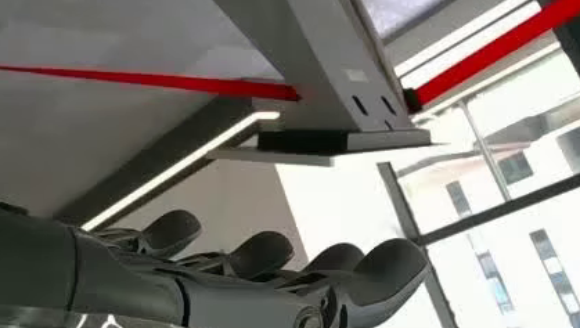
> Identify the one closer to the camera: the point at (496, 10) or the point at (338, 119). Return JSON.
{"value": "point at (338, 119)"}
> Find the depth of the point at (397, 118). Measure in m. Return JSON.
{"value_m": 1.25}
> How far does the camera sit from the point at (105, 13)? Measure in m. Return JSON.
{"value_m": 2.46}
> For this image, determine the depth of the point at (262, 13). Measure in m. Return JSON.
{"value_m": 1.27}
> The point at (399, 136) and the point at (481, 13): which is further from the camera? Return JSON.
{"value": "point at (481, 13)"}
